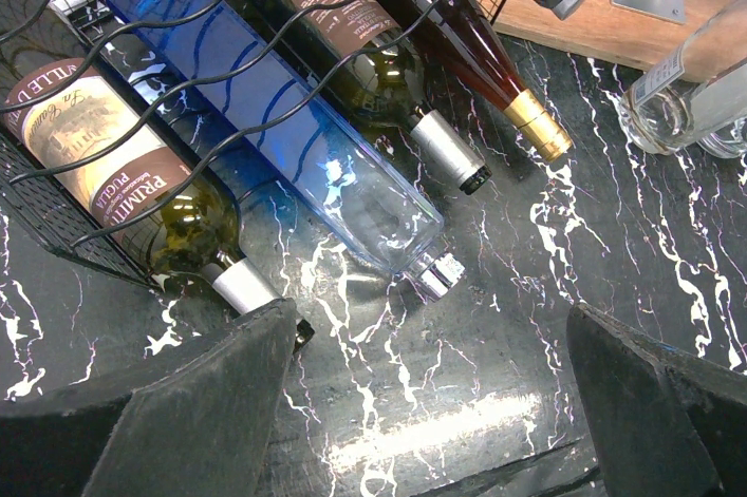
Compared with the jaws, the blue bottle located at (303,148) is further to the left in the image.
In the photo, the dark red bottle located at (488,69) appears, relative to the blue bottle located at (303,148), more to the right.
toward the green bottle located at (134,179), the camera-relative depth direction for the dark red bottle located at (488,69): closer
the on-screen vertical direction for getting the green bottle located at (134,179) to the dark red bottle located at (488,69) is up
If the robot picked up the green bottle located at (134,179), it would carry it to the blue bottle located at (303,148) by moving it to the right in the frame.
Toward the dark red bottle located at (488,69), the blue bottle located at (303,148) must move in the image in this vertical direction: up.
